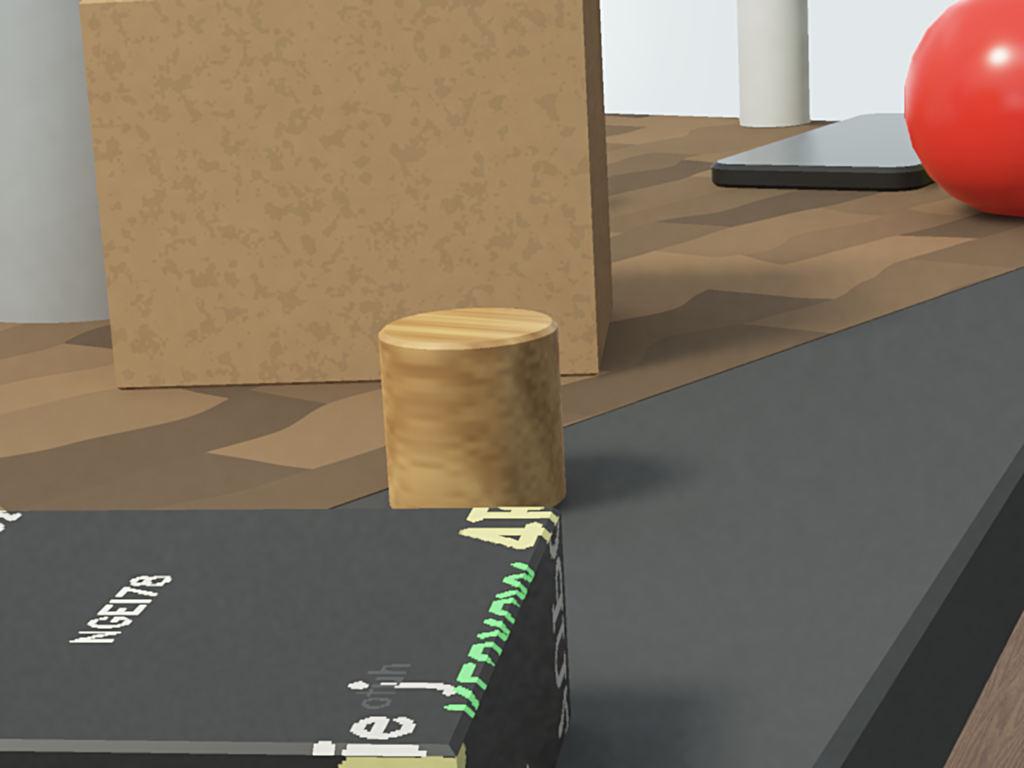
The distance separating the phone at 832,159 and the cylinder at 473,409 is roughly 39.2 cm.
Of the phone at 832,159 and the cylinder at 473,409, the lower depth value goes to the cylinder.
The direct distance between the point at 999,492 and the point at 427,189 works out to 14.5 cm.
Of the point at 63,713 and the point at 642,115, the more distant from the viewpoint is the point at 642,115.
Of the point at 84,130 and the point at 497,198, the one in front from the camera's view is the point at 497,198.
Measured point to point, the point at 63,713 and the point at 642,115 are 77.7 cm apart.
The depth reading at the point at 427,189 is 43.0 cm.
